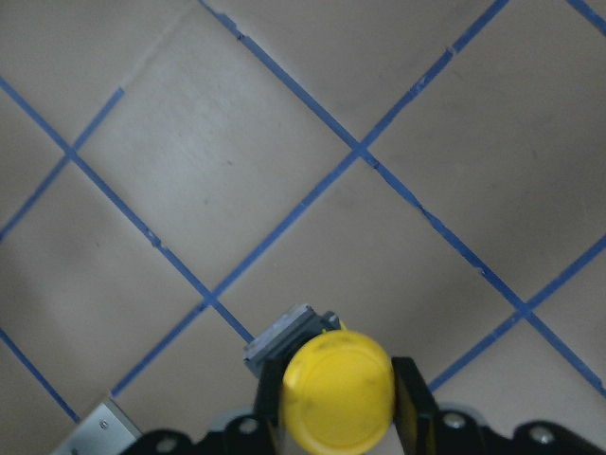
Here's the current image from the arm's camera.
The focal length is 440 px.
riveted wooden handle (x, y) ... no riveted wooden handle in view
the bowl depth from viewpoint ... not in this picture
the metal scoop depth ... no metal scoop in this image
straight-line distance the surface at (370, 284) to the surface at (558, 429) ... 37.5cm
